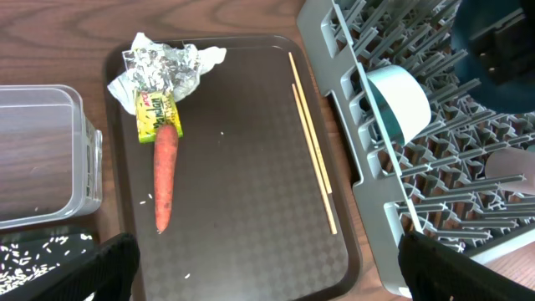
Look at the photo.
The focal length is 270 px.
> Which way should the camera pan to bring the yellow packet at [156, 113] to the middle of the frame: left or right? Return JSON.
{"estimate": "left"}
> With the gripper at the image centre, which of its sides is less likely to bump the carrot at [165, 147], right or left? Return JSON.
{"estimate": "right"}
